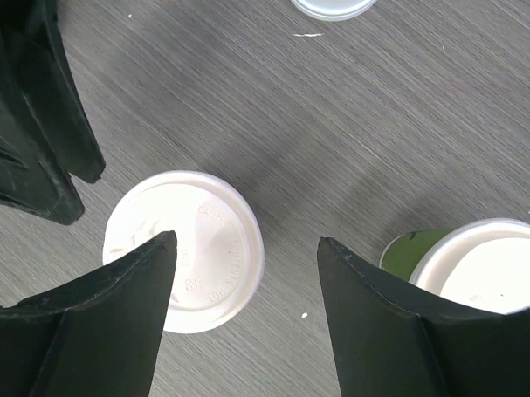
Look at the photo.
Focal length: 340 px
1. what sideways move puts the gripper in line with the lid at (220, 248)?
Best guess: 0.013m to the left.
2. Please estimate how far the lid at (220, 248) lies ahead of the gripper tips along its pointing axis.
0.012m along the approach axis.
